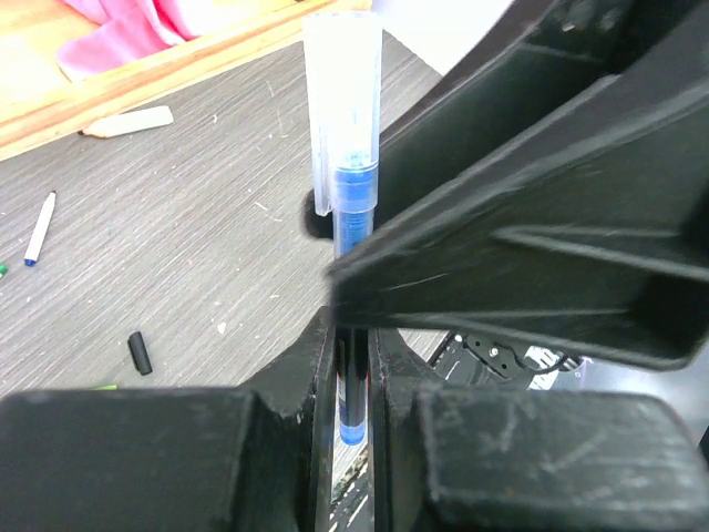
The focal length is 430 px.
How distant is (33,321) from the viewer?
0.410 metres

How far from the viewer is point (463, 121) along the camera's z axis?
0.109 m

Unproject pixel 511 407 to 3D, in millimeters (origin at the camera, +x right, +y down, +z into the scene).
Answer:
(12, 11, 34)

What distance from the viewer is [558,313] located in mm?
100

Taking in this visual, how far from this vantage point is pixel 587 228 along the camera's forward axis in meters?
0.087

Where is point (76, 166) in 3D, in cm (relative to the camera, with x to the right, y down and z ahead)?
(-31.0, -11.3, 47.9)

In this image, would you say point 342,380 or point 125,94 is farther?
point 125,94

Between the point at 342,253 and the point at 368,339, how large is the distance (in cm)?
2.5

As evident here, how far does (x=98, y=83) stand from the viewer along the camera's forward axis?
47.0 cm

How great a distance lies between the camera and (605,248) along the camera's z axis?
8.5 centimetres

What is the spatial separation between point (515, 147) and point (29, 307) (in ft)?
1.583

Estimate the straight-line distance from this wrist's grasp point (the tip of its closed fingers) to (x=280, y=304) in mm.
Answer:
337

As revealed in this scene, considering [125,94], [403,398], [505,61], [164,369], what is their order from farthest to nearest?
[125,94] → [164,369] → [505,61] → [403,398]

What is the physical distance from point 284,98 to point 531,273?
567 mm

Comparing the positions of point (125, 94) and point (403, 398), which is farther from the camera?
point (125, 94)

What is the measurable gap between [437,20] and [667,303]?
0.697 meters

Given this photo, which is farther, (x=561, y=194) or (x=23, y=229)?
(x=23, y=229)

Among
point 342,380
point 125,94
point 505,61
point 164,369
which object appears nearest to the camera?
point 505,61

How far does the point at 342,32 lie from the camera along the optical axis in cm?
7.8

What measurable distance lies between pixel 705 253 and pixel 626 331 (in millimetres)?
23

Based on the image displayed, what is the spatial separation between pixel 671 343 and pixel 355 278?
0.073m

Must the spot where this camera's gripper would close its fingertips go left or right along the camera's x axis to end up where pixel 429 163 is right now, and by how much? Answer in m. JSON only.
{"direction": "right", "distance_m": 0.022}

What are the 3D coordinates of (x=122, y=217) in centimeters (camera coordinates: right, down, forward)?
(-25.4, -5.5, 47.0)

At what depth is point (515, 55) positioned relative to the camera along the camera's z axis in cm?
10.4

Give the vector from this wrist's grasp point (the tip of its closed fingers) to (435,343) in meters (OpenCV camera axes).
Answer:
(0.097, 0.070, 0.356)

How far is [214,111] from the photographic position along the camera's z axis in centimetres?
55.3

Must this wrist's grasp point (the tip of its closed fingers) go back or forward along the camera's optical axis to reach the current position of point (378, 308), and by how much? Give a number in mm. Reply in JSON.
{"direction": "back", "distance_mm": 62}
